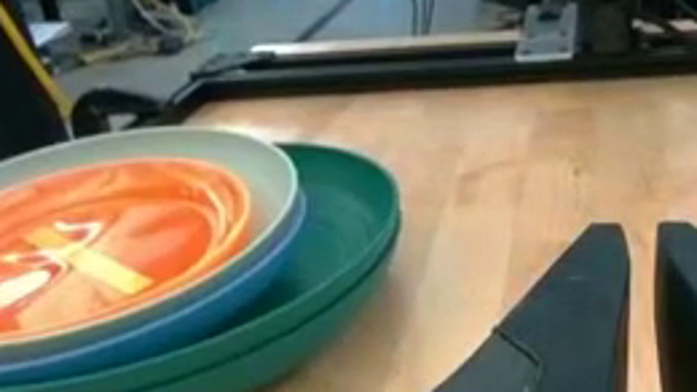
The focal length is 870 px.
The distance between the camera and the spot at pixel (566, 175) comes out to 56.2 cm.
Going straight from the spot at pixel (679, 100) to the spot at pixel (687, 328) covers 61.5 cm.
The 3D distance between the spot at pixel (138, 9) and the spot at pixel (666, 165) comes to 492.7 cm.
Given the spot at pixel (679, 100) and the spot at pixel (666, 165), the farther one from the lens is the spot at pixel (679, 100).
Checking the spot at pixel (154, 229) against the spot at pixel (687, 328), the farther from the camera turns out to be the spot at pixel (154, 229).
